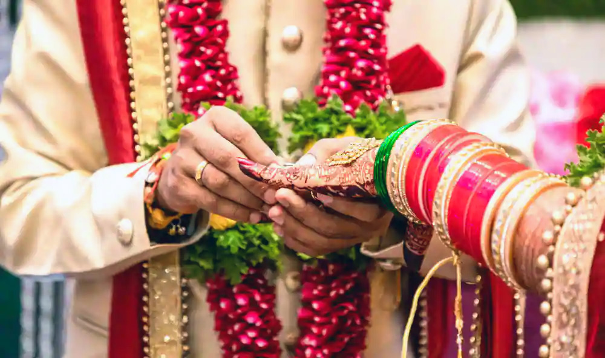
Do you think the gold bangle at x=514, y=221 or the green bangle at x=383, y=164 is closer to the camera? the gold bangle
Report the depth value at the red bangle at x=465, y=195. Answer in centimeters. 70.6 centimeters
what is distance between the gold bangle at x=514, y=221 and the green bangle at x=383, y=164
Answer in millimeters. 133 millimeters
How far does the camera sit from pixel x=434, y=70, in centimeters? 110.1 centimeters
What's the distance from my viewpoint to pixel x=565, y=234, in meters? 0.660 meters
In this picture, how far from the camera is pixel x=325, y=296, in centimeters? 104.9 centimeters
